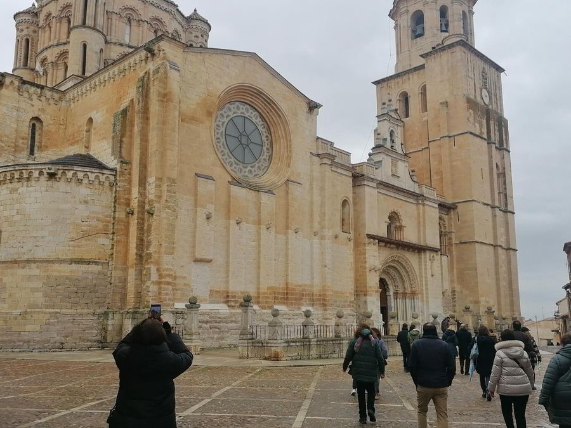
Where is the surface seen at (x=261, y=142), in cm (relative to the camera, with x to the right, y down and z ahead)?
(-111, -337, 2636)

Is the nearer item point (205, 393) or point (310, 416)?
point (310, 416)

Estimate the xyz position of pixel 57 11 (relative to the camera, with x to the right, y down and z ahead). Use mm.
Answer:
(-13195, -11752, 32622)

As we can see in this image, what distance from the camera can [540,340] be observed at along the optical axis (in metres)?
64.5

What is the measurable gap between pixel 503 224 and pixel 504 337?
34.4m

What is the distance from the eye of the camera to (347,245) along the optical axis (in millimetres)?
28459

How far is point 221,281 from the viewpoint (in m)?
22.2

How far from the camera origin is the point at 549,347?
35491mm

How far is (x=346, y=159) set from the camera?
97.7 ft

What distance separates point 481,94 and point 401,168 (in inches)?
407

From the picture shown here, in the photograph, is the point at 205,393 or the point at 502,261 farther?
the point at 502,261

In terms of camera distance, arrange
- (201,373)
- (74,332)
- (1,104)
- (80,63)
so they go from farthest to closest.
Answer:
(80,63) → (1,104) → (74,332) → (201,373)

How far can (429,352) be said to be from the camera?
662 centimetres

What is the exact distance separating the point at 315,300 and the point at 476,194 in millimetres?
16434

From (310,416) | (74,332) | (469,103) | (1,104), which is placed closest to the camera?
(310,416)

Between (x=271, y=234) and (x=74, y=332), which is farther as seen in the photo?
(x=271, y=234)

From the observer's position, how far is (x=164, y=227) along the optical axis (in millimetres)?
20124

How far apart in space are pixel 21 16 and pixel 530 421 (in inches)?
1458

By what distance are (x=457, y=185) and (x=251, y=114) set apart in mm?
17392

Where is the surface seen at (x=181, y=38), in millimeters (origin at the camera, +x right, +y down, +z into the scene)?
(-6726, -11407, 36471)

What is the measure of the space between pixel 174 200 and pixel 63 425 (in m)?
13.6

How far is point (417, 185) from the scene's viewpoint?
3442 cm

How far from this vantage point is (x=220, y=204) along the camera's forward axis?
75.4 feet
